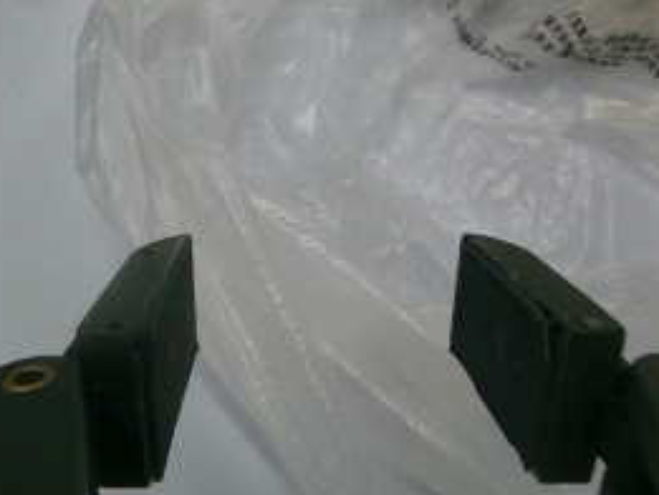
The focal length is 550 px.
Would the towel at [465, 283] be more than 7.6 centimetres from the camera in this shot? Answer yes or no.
I can't find the towel in this picture.
Find the plastic bag and give the pixel.
[465, 135]
